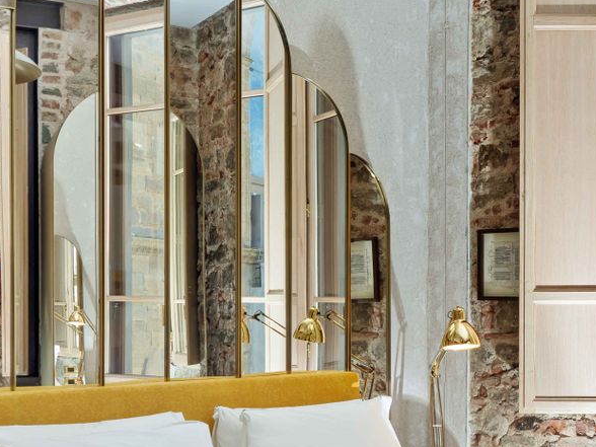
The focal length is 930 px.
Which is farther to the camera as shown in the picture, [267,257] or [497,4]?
[497,4]

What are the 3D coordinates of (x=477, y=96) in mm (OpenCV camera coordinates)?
(856, -602, 4383)

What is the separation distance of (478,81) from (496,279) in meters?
0.94

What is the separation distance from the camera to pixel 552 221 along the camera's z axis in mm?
3992

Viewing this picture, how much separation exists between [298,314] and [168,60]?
3.70ft

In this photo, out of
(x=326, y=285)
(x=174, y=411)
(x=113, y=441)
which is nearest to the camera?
(x=113, y=441)

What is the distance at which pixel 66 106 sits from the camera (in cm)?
309

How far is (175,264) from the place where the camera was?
132 inches

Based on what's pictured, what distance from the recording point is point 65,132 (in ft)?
10.1

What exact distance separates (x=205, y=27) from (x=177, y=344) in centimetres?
117

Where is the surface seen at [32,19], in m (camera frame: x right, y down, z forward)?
(-0.84, -0.65, 3.03)

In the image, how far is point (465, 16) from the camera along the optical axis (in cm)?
442

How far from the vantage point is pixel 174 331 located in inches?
131

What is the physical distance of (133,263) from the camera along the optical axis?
323 centimetres

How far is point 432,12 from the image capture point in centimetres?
452

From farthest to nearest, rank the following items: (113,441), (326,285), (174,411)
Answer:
(326,285), (174,411), (113,441)

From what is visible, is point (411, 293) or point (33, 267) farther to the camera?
point (411, 293)

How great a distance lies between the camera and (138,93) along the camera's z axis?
326cm

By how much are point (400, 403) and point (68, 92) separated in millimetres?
2082

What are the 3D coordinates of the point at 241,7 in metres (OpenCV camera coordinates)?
(-0.22, -0.83, 3.63)

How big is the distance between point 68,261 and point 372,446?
4.01 feet

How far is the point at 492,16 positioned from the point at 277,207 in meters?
1.50

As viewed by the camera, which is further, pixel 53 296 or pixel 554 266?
pixel 554 266
